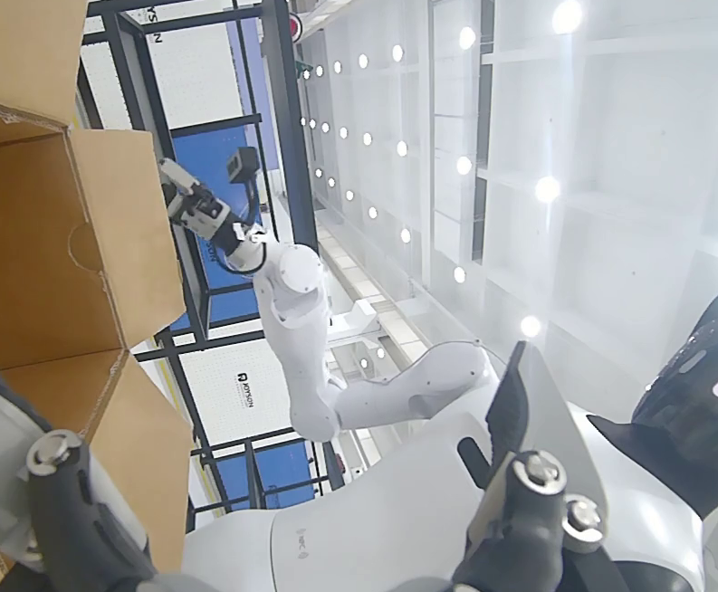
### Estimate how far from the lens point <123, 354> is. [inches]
About 17.0 in

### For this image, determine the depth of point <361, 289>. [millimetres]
About 8281 mm

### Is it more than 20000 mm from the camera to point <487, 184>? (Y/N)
N

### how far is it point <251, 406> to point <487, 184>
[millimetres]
About 4717 mm

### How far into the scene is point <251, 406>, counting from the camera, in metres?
About 3.586 m

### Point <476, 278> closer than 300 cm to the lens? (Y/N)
N

